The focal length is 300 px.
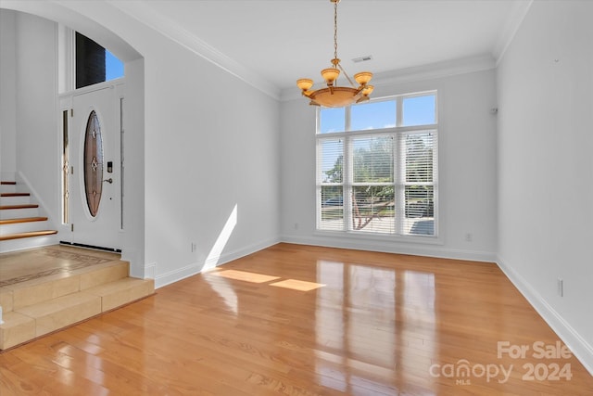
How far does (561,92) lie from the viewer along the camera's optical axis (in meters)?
2.37

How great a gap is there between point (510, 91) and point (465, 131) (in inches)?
40.5

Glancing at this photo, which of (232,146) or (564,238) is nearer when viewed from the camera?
(564,238)

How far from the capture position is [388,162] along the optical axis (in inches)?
212

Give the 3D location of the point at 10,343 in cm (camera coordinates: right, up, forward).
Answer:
(-211, -107, 218)

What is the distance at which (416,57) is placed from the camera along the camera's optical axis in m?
4.67

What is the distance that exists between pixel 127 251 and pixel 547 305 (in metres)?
4.32

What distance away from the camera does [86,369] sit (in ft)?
6.33

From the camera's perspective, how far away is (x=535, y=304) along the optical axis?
9.50ft

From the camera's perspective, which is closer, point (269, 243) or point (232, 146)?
point (232, 146)

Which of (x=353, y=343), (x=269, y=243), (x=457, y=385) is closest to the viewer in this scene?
(x=457, y=385)

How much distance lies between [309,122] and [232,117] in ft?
5.83

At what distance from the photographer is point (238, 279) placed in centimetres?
387

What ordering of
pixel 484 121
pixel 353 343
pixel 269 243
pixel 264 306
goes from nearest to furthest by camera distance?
pixel 353 343, pixel 264 306, pixel 484 121, pixel 269 243

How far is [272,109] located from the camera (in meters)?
6.06

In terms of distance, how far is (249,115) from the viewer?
532 cm

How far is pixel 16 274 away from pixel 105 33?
2574 mm

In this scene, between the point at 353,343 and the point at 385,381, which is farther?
the point at 353,343

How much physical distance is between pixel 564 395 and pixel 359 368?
1.14m

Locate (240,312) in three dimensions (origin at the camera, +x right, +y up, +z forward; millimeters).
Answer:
(-540, -1098, 2844)

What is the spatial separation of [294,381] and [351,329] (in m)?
0.82

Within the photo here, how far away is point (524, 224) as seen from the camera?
3260 mm

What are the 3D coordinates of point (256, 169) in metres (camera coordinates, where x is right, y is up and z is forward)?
(-0.75, 0.54, 5.52)
